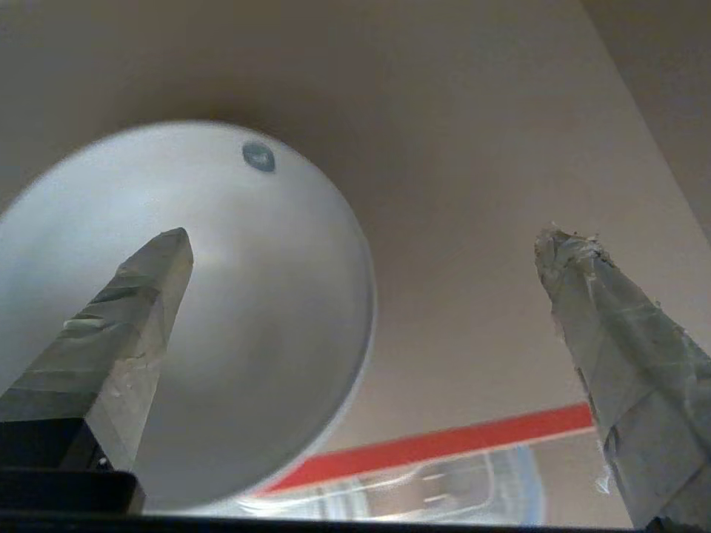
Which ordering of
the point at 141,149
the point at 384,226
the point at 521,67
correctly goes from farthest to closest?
the point at 521,67 > the point at 384,226 > the point at 141,149

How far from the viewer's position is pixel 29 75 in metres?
0.239

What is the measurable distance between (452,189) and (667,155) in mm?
102

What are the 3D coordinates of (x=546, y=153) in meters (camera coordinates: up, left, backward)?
(0.055, -0.093, -0.237)

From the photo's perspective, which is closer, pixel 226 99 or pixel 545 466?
pixel 226 99

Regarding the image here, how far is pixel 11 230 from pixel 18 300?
0.022 meters

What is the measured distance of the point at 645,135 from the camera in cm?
24.0

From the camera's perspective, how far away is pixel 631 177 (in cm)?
23.1

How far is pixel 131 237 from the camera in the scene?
181 millimetres

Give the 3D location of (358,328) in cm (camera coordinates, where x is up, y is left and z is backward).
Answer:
(-1.9, -0.1, -14.6)

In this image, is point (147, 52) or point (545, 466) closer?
point (147, 52)

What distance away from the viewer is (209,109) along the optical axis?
0.788 feet

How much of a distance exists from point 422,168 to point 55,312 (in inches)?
6.54

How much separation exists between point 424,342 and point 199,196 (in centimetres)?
10.8

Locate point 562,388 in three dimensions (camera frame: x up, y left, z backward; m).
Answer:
(-0.048, -0.080, -0.190)

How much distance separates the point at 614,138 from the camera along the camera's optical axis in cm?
24.0

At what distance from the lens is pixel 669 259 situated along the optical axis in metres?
0.214

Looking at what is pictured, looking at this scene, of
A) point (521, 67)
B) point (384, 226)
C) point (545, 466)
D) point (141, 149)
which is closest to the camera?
point (141, 149)

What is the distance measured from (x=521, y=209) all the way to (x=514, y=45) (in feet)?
0.340

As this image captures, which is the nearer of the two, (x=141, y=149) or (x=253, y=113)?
(x=141, y=149)

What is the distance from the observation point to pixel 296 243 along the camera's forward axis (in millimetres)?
179

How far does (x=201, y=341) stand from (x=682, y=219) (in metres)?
0.219

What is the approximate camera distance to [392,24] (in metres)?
0.271
